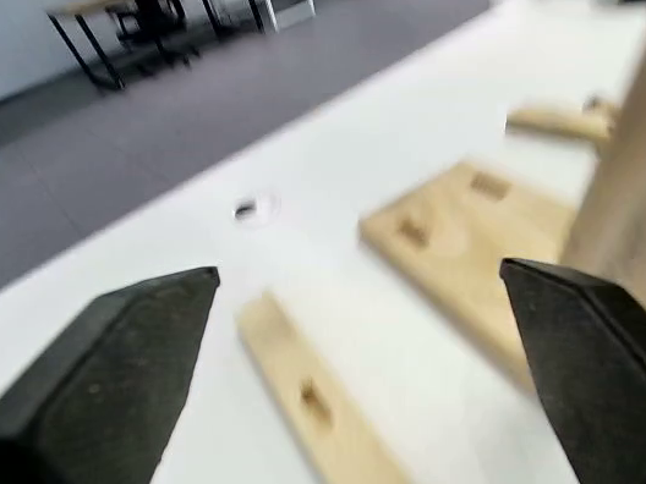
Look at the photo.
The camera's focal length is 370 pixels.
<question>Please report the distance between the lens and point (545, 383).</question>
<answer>7.7 centimeters</answer>
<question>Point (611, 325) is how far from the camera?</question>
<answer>5.8 centimeters</answer>
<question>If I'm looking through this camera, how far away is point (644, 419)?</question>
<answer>5.1 centimeters</answer>
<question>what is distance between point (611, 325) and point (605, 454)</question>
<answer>2.2 centimeters</answer>
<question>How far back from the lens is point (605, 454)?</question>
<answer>5.8 centimeters</answer>
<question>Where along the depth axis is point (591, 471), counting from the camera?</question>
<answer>6.1 centimeters</answer>
